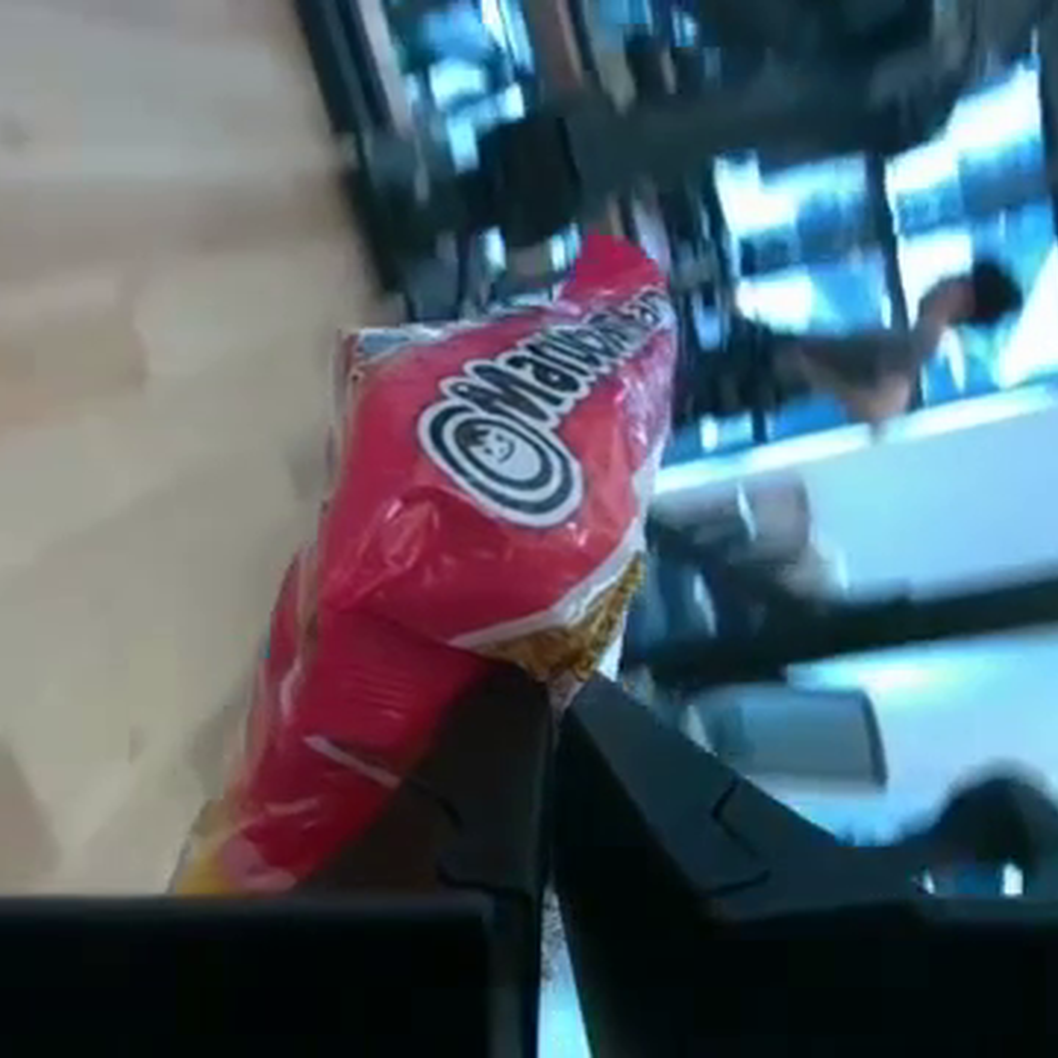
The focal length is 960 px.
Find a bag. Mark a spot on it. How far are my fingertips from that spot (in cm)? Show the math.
Where the fingertips would meet: pixel (553, 704), depth ≈ 11.0 cm
Bag: pixel (465, 574), depth ≈ 9.6 cm
Ahead = object depth - fingertip depth = 9.6 - 11.0 = -1.4 cm
Right of the fingertips ≈ -1.0 cm
Down from the fingertips ≈ -1.5 cm
Straight-line distance = √(ahead² + right² + down²) = √((-1.4)² + (-1.0)² + (-1.5)²) = 2.3 cm
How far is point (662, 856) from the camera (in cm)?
6.3
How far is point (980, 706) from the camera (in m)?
3.768
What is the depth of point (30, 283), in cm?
35.9
